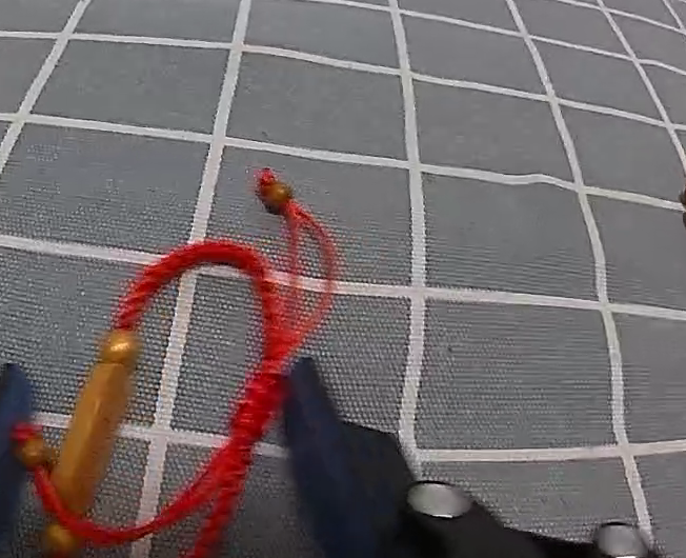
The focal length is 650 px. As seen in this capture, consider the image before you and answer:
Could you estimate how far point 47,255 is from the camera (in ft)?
0.404

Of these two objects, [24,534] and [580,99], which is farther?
[580,99]

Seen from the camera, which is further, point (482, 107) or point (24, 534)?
point (482, 107)

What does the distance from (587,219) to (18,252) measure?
140mm

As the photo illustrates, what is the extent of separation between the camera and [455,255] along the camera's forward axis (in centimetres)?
14.8

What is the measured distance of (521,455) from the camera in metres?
0.124

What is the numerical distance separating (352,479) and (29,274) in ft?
0.254

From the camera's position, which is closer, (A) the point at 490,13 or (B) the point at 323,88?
(B) the point at 323,88

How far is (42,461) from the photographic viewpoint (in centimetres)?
9.7

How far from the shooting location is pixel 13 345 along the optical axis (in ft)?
0.362

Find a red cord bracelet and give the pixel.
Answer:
(161,412)

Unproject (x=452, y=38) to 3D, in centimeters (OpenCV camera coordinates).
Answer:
(3.9, -7.7, 20.2)

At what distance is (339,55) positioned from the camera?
0.183 metres

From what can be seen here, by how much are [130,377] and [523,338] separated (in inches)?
3.27

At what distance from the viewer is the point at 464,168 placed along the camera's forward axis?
16.6 centimetres

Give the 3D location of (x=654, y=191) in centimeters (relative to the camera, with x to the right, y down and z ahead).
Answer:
(9.7, -2.4, 17.9)

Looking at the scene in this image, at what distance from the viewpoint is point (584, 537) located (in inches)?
4.58

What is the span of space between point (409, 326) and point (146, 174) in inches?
2.68
